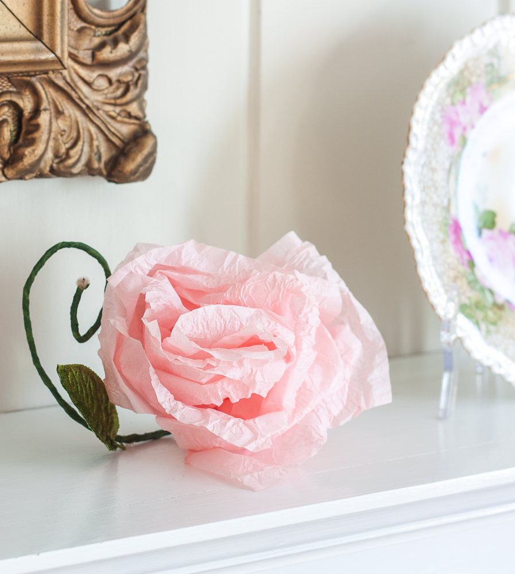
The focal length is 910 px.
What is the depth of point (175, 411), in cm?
40.1
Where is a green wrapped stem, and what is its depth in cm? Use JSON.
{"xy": [74, 330], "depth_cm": 43.5}
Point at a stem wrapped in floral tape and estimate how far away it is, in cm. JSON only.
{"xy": [81, 375], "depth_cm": 42.0}
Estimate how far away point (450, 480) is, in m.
0.414
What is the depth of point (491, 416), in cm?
50.0
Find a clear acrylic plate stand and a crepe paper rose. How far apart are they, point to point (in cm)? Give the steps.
Clear acrylic plate stand: at (449, 355), depth ≈ 51.2 cm
Crepe paper rose: at (241, 354), depth ≈ 39.5 cm
Offset across the image ≈ 11.6 cm
Depth offset = 51.2 − 39.5 = 11.7 cm
Straight-line distance = √(offset across the image² + depth offset²) = √(11.6² + 11.7²) = 16.5 cm
